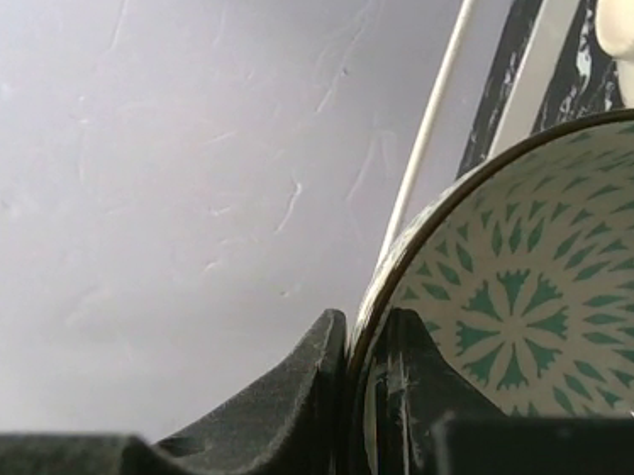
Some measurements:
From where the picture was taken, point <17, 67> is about 61.4 cm away.
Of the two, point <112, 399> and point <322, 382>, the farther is point <112, 399>.
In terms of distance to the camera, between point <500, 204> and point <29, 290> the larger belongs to point <29, 290>.
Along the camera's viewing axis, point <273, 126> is 64.2 cm out.
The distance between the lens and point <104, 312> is 70.5 cm.
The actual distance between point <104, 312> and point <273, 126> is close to 25.9 cm.
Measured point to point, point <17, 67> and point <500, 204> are 56.7 cm apart.
